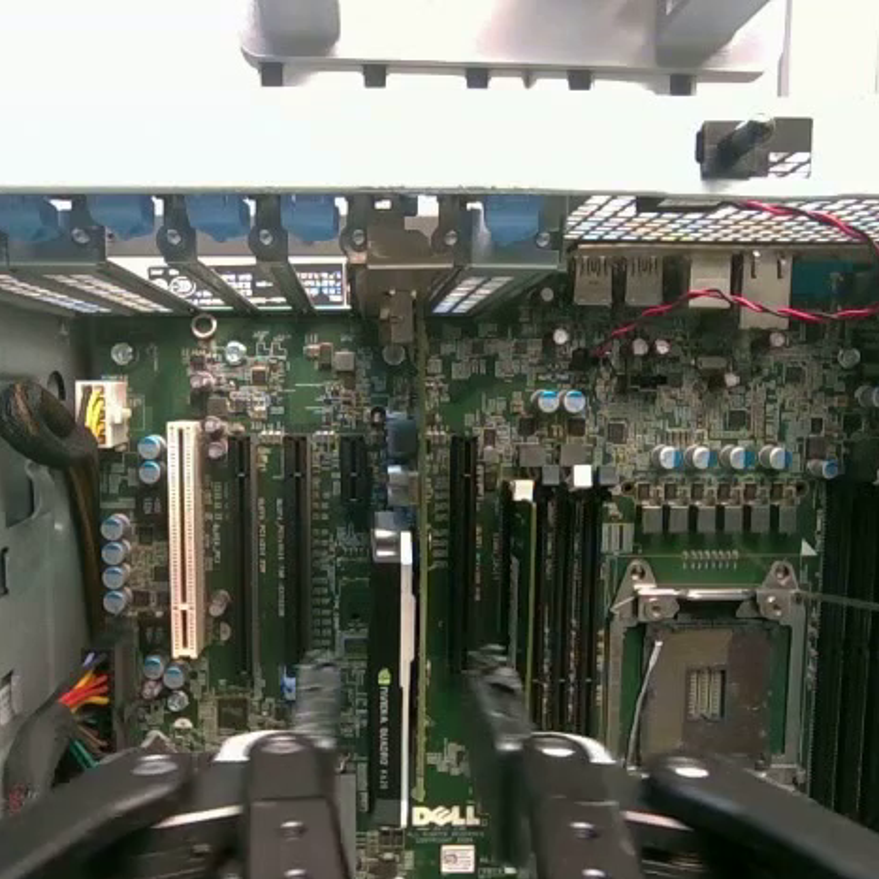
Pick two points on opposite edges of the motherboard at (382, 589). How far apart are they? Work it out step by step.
Actual span ≈ 27.3 cm
Opposite edges: (104, 607), (824, 563)
Span in pixels = sqrt((824 - 104)^2 + (607 - 563)^2) = 721 px
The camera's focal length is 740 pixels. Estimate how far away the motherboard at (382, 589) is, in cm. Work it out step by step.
Depth = focal length * actual span / span in pixels = 740 * 27.3 / 721 = 28.0 cm
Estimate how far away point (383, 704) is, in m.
0.215
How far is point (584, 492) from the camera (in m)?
0.267
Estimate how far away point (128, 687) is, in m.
0.269
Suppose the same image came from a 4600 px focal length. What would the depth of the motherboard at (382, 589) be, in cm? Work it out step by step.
Depth = focal length * actual span / span in pixels = 4600 * 27.3 / 721 = 174.2 cm
